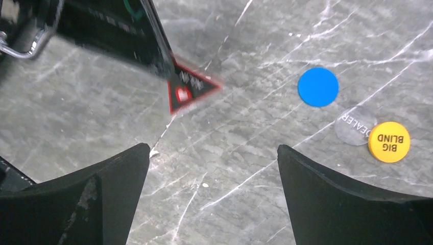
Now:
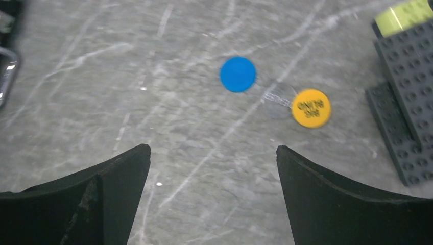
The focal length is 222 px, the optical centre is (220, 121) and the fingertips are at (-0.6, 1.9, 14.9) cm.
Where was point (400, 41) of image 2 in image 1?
out of view
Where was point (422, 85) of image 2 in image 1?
out of view
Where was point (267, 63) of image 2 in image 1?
[351, 82]
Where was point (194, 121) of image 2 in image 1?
[259, 126]
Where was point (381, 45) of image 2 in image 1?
out of view
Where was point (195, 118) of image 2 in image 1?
[260, 122]
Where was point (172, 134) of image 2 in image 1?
[231, 135]
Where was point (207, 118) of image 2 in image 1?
[273, 126]
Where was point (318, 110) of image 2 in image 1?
[396, 146]
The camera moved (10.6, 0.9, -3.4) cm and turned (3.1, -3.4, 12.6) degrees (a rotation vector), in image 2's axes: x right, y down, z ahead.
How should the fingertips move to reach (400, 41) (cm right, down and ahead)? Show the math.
Same point in image 1: out of view, so can't triangulate
Estimated depth ≈ 24.0 cm
Right of the camera ≈ 19.7 cm
Down from the camera ≈ -8.8 cm
Offset = (right, down, depth) - fingertips = (19.7, -8.8, 24.0) - (-0.6, 1.9, 14.9) = (20.3, -10.7, 9.1) cm
Would the fingertips close on that exact spot? no
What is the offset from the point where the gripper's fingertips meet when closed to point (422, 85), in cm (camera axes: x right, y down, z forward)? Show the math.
Same point in image 1: out of view, so can't triangulate
Estimated depth ≈ 23.7 cm
Right of the camera ≈ 21.9 cm
Down from the camera ≈ -3.9 cm
Offset = (right, down, depth) - fingertips = (21.9, -3.9, 23.7) - (-0.6, 1.9, 14.9) = (22.5, -5.8, 8.8) cm
Would the fingertips close on that exact spot? no
